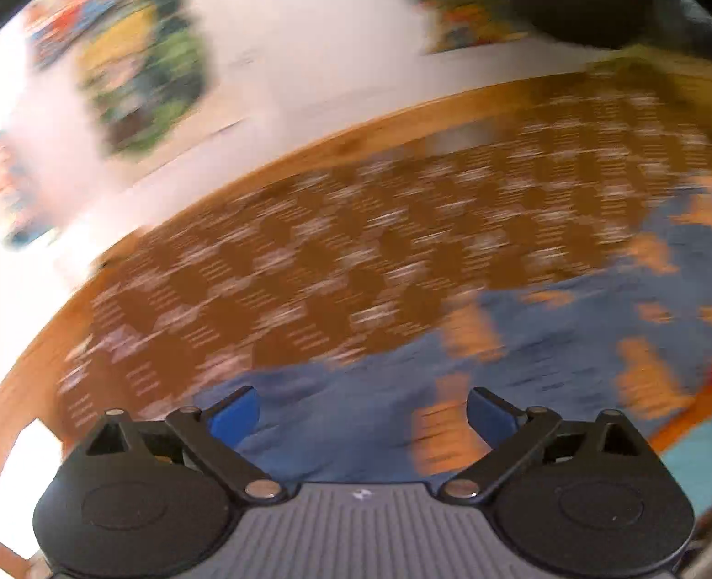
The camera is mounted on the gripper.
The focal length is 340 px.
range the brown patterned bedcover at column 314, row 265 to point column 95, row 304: 25.9 cm
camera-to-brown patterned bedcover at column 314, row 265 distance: 41.2 cm
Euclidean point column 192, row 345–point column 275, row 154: 38.6 cm
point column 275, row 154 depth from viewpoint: 54.3 cm
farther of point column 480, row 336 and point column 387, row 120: point column 387, row 120
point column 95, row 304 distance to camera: 26.4 cm
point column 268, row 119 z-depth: 51.4 cm
